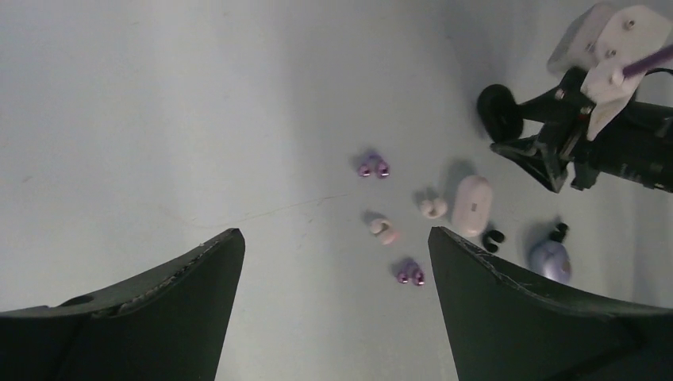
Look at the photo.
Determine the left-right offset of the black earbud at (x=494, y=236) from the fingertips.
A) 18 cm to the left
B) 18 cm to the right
B)
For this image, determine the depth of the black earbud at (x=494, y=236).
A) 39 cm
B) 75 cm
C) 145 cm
A)
